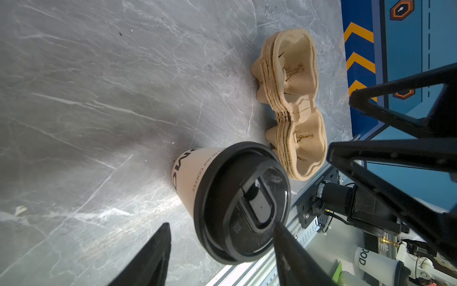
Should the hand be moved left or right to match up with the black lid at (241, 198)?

right

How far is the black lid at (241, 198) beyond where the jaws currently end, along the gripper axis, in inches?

0.6 inches

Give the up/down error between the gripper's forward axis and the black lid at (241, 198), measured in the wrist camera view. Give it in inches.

up by 0.3 inches

